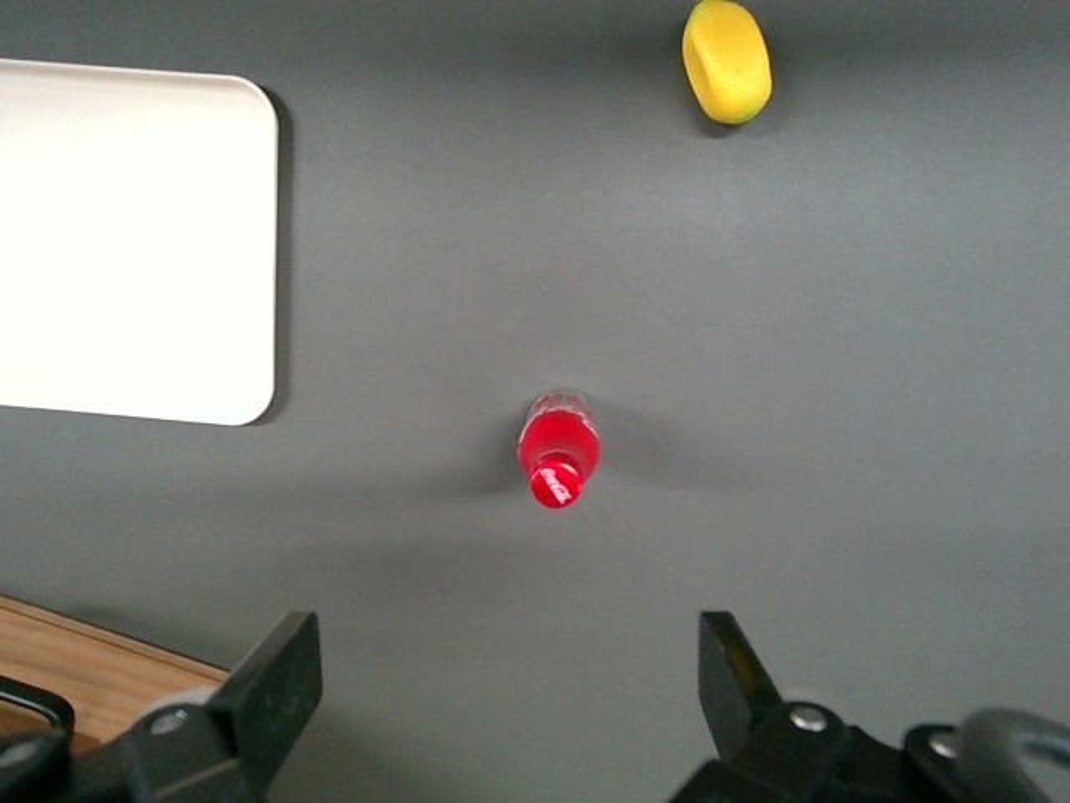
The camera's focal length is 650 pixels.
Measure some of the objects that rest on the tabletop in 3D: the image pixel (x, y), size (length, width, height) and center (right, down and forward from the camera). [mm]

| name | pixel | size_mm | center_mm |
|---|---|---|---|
| red bottle | [559, 444] | [44, 43, 180] | [16, 18, 423] |

